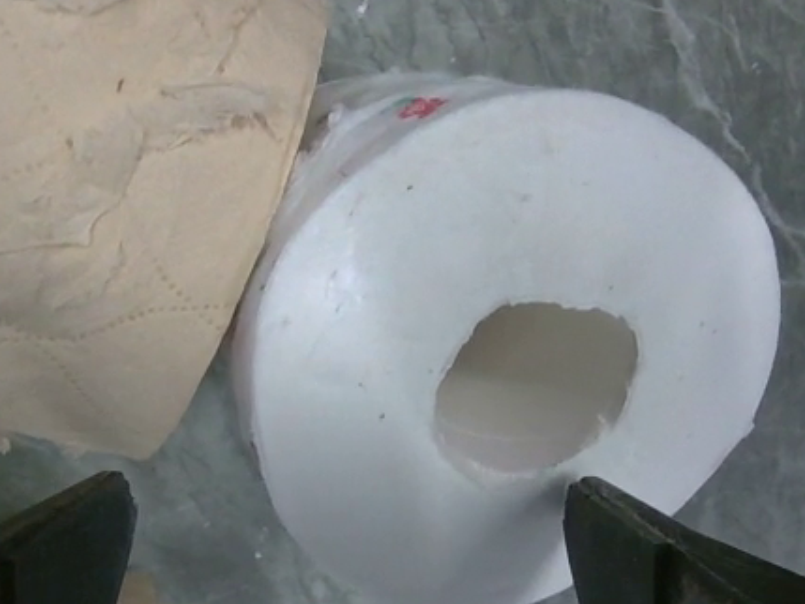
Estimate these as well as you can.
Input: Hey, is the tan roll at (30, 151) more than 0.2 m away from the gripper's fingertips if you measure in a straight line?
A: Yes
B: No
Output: B: No
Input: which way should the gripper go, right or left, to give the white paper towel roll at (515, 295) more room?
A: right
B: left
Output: B: left
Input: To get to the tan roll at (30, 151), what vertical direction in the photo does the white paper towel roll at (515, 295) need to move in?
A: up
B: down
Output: A: up
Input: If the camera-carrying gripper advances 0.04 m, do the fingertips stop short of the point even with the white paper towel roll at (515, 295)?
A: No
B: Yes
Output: A: No
